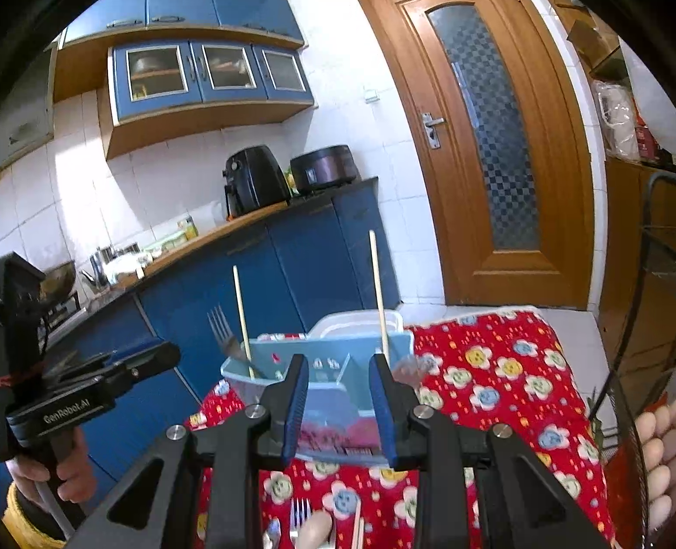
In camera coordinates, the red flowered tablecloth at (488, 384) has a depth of 28.9 cm.
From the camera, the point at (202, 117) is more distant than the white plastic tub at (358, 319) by 52.9 cm.
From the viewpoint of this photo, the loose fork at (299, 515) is 18.6 cm away.
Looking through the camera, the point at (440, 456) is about 5.6 cm away.
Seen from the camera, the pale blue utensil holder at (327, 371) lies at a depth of 27.3 cm.
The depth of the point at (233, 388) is 25.1 cm.
